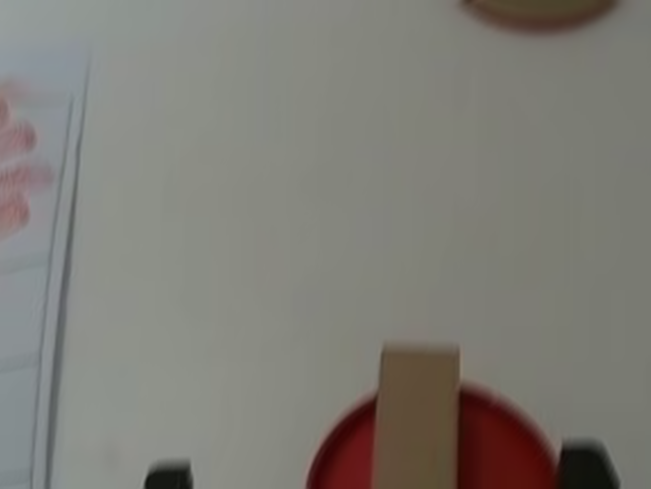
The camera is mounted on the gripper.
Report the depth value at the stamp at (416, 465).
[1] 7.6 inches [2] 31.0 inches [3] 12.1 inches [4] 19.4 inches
[1] 7.6 inches
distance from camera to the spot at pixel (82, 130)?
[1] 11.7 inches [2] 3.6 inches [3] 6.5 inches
[1] 11.7 inches
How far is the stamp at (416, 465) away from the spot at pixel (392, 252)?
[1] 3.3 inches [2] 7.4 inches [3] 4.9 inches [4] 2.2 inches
[1] 3.3 inches
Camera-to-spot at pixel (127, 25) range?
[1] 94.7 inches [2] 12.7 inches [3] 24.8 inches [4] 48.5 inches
[2] 12.7 inches
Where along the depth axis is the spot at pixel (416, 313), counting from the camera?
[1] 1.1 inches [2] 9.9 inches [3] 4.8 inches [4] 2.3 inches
[2] 9.9 inches
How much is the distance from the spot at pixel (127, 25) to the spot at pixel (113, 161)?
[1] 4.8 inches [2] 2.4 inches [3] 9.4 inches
[2] 2.4 inches
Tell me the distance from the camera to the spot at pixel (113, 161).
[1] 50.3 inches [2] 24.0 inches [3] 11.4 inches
[3] 11.4 inches
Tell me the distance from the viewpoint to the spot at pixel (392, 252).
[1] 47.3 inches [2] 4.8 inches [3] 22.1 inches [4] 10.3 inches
[4] 10.3 inches
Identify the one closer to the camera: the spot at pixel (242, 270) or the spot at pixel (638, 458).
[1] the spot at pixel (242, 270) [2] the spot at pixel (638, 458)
[2] the spot at pixel (638, 458)
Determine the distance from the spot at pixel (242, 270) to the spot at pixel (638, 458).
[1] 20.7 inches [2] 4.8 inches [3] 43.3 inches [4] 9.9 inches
[2] 4.8 inches
